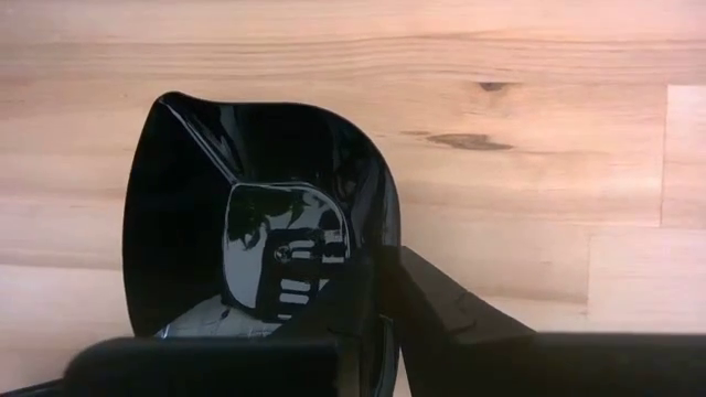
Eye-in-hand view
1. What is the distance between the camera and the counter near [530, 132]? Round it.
Around 11 centimetres.
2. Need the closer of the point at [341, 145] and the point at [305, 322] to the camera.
The point at [305, 322].
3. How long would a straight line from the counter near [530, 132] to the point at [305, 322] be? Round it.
Around 9 centimetres.
